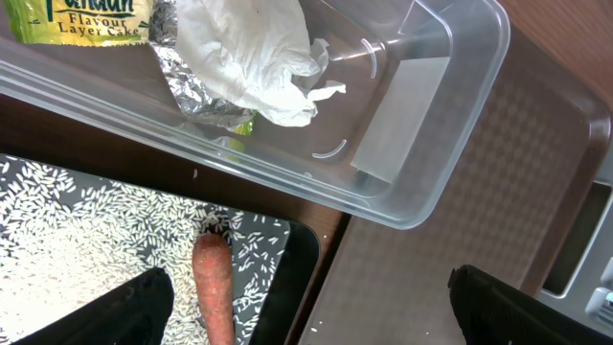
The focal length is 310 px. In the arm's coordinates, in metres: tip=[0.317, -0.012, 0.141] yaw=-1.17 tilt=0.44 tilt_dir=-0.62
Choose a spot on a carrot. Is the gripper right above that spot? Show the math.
Carrot: at (212, 257)
Where the gripper would land: (232, 174)
Offset right in the picture ≈ -0.020 m
Offset up in the picture ≈ -0.049 m
Picture right, in the arm's axes = (cos(yaw), sin(yaw)) = (cos(-1.17), sin(-1.17)) = (0.390, -0.921)
Picture up, in the arm's axes = (-sin(yaw), cos(yaw)) = (0.921, 0.390)
Move = offset right × picture right + offset up × picture up = -0.020 × (0.390, -0.921) + (-0.049) × (0.921, 0.390) = (-0.053, -0.001) m
New position = tip + move = (0.317, -0.012) + (-0.053, -0.001) = (0.264, -0.013) m
Length of the move = √((-0.053)² + (-0.001)²) = 0.053 m
Lined up (within 0.02 m)? 0.053 ≥ 0.02, so no
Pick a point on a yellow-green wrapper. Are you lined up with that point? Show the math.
Yellow-green wrapper: at (86, 23)
Where the gripper would land: (232, 174)
Offset right in the picture ≈ -0.077 m
Offset up in the picture ≈ 0.096 m
Picture right, in the arm's axes = (cos(yaw), sin(yaw)) = (cos(-1.17), sin(-1.17)) = (0.390, -0.921)
Picture up, in the arm's axes = (-sin(yaw), cos(yaw)) = (0.921, 0.390)
Move = offset right × picture right + offset up × picture up = -0.077 × (0.390, -0.921) + 0.096 × (0.921, 0.390) = (0.058, 0.108) m
New position = tip + move = (0.317, -0.012) + (0.058, 0.108) = (0.375, 0.096) m
Length of the move = √(0.058² + 0.108²) = 0.123 m
Lined up (within 0.02 m)? 0.123 ≥ 0.02, so no
